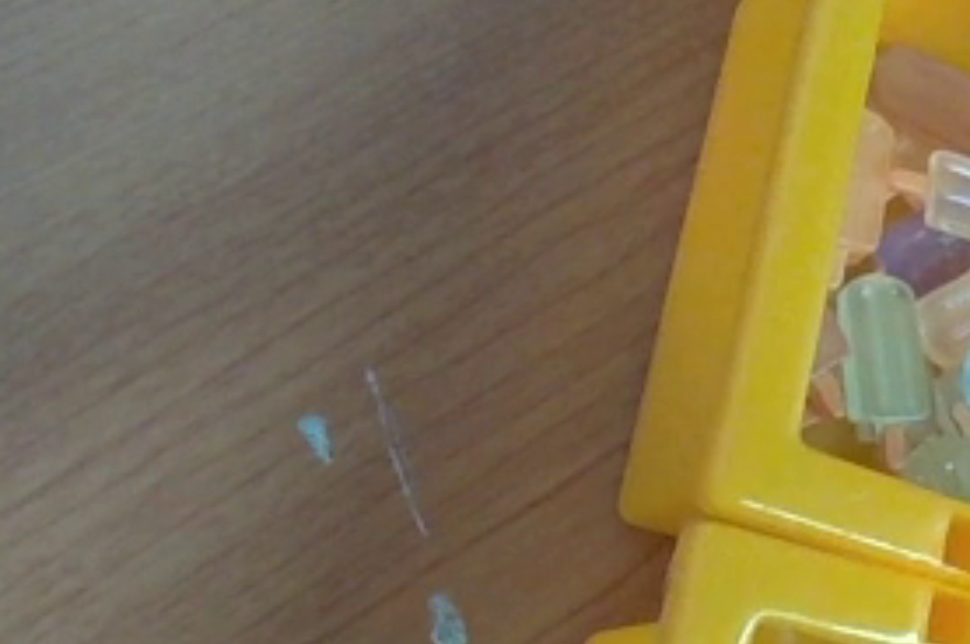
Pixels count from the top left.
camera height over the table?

22.7 cm

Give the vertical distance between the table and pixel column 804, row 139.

7.6 cm

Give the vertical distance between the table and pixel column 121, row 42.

0.0 cm

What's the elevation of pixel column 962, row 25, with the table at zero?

2.2 cm

